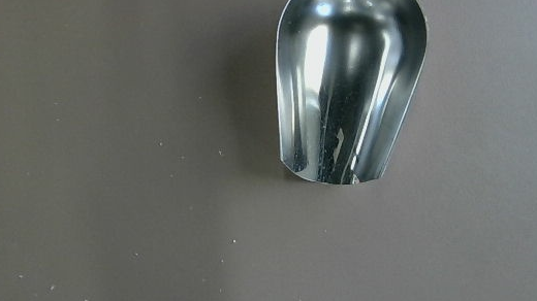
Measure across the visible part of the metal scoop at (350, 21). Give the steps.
Physical size ~ 9.1 cm
Opposite edges: (280, 21), (424, 21)
Size in the image = 424 - 280 = 144 px
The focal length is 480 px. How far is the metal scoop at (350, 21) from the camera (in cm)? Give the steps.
Distance = focal length * physical size / size in the image = 480 * 9.1 / 144 = 30.3 cm
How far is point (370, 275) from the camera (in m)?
0.332
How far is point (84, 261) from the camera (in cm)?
33.8
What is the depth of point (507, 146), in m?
0.335
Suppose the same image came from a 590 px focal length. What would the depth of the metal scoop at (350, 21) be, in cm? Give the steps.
Distance = focal length * physical size / size in the image = 590 * 9.1 / 144 = 37.3 cm
